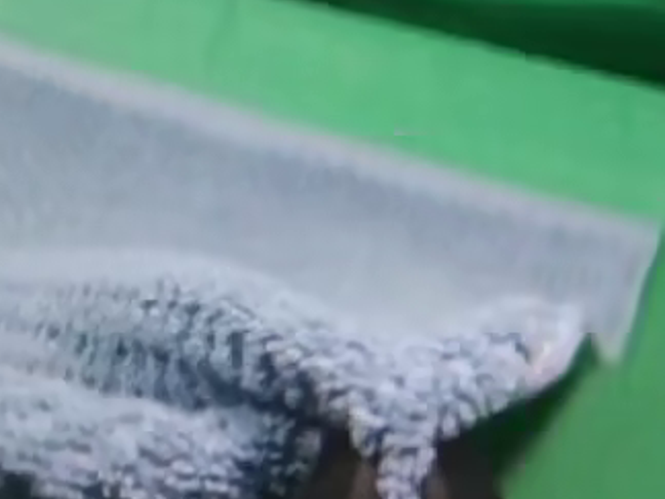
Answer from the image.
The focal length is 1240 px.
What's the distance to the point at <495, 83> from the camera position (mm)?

626

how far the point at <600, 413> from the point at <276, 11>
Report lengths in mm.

267

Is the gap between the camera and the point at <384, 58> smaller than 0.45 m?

No.

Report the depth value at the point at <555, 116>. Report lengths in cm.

61.6

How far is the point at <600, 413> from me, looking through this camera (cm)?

53.4

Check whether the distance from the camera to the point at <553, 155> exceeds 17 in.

Yes.

